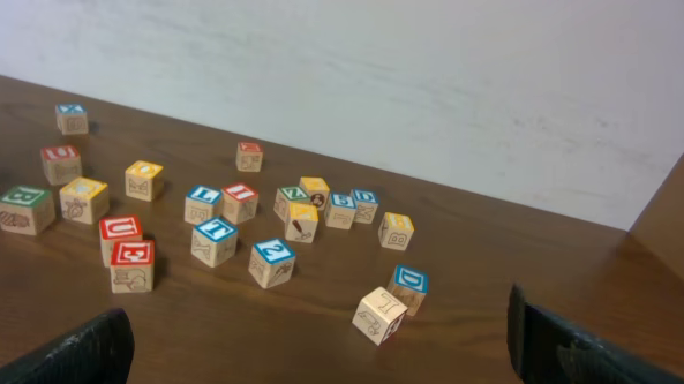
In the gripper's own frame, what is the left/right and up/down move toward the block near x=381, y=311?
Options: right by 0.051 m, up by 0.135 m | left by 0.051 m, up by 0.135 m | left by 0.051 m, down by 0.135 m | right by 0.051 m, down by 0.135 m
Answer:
right by 0.051 m, down by 0.135 m
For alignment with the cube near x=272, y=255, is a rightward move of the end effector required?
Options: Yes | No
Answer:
No
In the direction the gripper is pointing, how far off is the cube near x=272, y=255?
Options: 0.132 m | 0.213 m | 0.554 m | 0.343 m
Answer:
0.213 m
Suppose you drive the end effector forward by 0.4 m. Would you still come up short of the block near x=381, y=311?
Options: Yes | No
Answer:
No
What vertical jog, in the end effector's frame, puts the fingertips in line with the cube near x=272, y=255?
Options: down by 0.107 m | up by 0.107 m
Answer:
down by 0.107 m
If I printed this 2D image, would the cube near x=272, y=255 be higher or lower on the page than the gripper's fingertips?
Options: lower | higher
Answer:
higher
